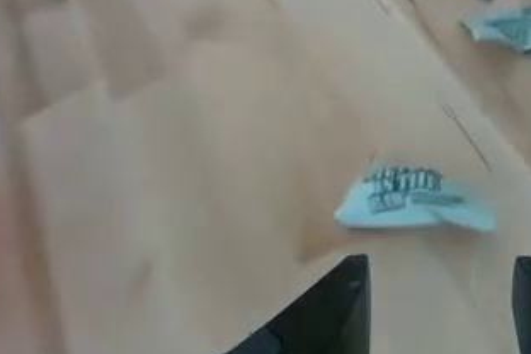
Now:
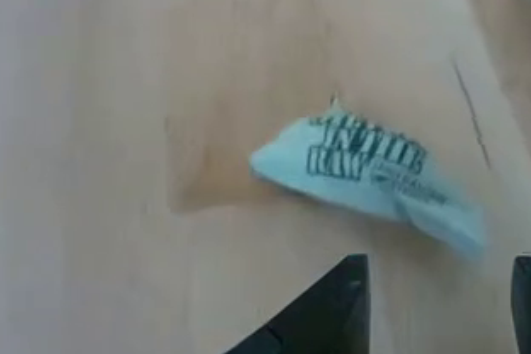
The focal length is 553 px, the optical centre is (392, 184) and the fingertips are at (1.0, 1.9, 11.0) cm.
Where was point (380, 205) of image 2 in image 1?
[424, 217]
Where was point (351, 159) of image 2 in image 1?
[396, 195]
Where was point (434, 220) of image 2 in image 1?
[460, 216]
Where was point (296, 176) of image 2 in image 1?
[366, 217]
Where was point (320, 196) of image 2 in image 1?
[385, 224]
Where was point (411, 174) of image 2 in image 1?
[435, 192]
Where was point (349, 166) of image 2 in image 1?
[397, 200]
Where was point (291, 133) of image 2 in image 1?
[354, 192]
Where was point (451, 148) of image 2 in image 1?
[457, 162]
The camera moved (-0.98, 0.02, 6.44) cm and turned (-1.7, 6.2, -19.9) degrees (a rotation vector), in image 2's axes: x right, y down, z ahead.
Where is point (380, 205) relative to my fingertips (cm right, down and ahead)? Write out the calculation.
In image 1: (424, 217)
Lens distortion: small
Without the rotation = (424, 217) rotated by (1.7, -6.2, 19.9) degrees = (355, 199)
Parallax in x = 355 − 380 = -25 px
Pixels from centre = 355 − 392 = -37 px
Depth = (focal length × move right − pixels from centre × move ahead) / parallax = (553 × (-0.98) − (-37) × 6.44) / (-25) = (-541.94 − (-238.28)) / (-25) = -303.66 / (-25) = 12.1 cm
Right of the camera = (x − centre x) × depth / focal length = (380 − 392) × 12.1 / 553 = -0.3 cm
Down from the camera = (y − centre y) × depth / focal length = (205 − 184) × 12.1 / 553 = 0.5 cm
From the fingertips = (right, down, depth) − fingertips = (-0.3, 0.5, 12.1) − (1.0, 1.9, 11.0) = (-1.3, -1.4, 1.1) cm
Between the fingers? no
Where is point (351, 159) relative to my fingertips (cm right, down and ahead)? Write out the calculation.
In image 1: (396, 195)
Lens distortion: small
Without the rotation = (396, 195) rotated by (1.7, -6.2, 19.9) degrees = (336, 169)
Parallax in x = 336 − 351 = -15 px
Pixels from centre = 336 − 392 = -56 px
Depth = (focal length × move right − pixels from centre × move ahead) / parallax = (553 × (-0.98) − (-56) × 6.44) / (-15) = (-541.94 − (-360.64)) / (-15) = -181.3 / (-15) = 12.1 cm
Right of the camera = (x − centre x) × depth / focal length = (351 − 392) × 12.1 / 553 = -0.9 cm
Down from the camera = (y − centre y) × depth / focal length = (159 − 184) × 12.1 / 553 = -0.5 cm
From the fingertips = (right, down, depth) − fingertips = (-0.9, -0.5, 12.1) − (1.0, 1.9, 11.0) = (-1.9, -2.4, 1.1) cm
Between the fingers? no
